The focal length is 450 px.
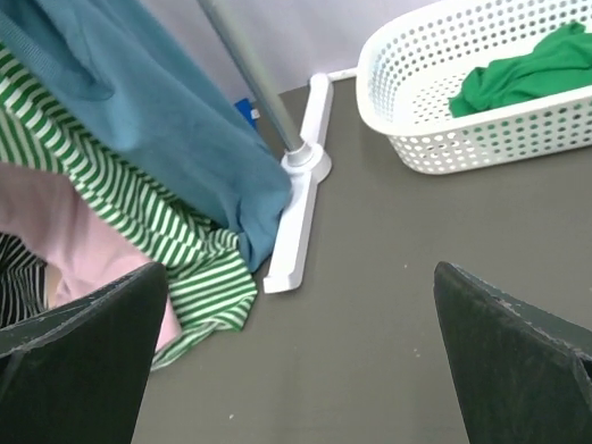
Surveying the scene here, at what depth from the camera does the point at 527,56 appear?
0.480 metres

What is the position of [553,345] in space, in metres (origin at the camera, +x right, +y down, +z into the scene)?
(0.048, 0.023, 0.080)

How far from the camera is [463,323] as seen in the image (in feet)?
0.399

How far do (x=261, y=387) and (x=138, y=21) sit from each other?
0.332m

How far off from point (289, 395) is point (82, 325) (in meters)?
0.314

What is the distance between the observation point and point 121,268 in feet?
1.546

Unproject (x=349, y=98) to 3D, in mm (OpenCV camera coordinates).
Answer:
(77, -178, 634)

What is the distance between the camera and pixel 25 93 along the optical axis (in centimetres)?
33.9

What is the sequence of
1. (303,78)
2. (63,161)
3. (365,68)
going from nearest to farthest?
1. (63,161)
2. (365,68)
3. (303,78)

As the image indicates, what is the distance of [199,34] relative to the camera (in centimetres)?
66.8

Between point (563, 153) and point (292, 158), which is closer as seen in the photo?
point (563, 153)

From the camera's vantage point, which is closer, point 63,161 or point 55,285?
point 63,161

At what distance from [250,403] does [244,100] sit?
0.500 metres

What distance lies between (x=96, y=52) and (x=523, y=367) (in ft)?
1.178

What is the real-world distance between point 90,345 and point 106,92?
0.306m

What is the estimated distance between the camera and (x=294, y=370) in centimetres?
39.2

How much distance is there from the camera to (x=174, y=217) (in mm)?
425

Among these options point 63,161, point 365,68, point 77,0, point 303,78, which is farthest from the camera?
point 303,78

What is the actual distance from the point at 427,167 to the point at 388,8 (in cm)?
28.3

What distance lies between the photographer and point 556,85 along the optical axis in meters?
0.436

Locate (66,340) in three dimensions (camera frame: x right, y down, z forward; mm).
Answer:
(-45, 23, 88)

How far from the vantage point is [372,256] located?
437 millimetres

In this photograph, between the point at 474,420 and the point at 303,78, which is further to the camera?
the point at 303,78
